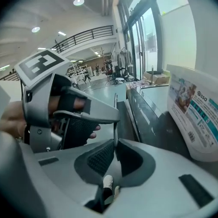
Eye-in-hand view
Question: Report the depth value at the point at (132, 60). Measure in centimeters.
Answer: The depth is 220.5 cm.

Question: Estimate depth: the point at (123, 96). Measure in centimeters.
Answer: Around 183.9 cm.

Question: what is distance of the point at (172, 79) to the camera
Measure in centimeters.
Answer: The camera is 7.2 cm from the point at (172, 79).

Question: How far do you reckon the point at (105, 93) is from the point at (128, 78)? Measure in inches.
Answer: That's roughly 54.7 in.

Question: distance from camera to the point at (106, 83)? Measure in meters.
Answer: 3.177 m.

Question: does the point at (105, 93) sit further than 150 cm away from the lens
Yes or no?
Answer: yes

